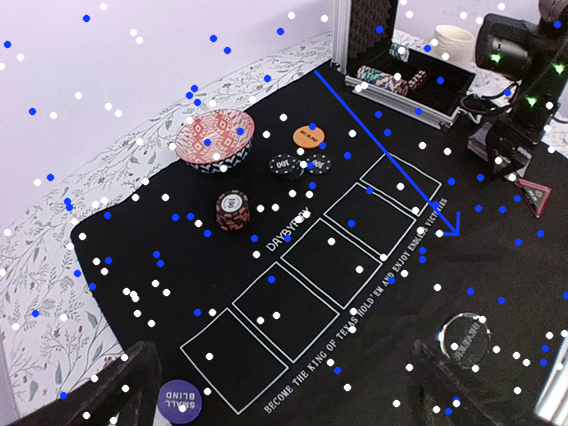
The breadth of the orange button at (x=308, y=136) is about 5.1 cm.
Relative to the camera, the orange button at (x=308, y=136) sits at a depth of 45.7 cm.
